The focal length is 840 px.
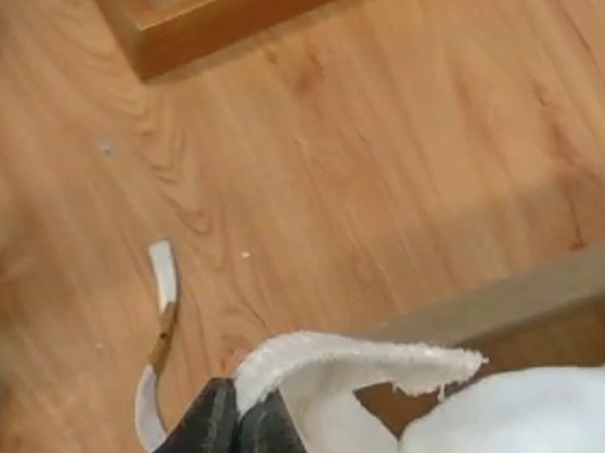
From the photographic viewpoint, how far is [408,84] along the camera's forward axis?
0.43 meters

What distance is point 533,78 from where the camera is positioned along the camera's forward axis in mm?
442

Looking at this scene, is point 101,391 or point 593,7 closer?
point 101,391

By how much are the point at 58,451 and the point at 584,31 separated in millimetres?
341

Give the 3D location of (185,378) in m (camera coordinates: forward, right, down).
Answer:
(0.365, -0.052, 0.068)

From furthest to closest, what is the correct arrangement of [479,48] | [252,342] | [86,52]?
1. [479,48]
2. [86,52]
3. [252,342]

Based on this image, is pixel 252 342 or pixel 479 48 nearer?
pixel 252 342

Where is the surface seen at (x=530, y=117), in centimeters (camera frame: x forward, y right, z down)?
(43.5, 11.7, -5.5)

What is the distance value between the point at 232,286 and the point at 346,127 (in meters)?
0.10

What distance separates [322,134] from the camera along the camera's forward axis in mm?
414

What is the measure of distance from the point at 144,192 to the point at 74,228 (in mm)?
37

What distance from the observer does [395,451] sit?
0.22 metres

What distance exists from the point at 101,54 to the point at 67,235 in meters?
0.09

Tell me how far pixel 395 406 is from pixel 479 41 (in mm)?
260

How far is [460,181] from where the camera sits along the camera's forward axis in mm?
417

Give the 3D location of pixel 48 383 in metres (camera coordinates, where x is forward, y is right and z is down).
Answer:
(0.355, -0.110, 0.068)

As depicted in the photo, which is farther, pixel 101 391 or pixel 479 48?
pixel 479 48

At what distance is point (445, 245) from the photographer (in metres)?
0.41

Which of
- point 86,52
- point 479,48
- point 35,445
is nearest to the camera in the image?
point 35,445

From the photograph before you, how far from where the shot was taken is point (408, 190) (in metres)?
0.41

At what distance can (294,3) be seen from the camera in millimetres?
418

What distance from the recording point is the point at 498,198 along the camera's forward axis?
0.42 meters

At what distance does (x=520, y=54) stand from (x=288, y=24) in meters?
0.12
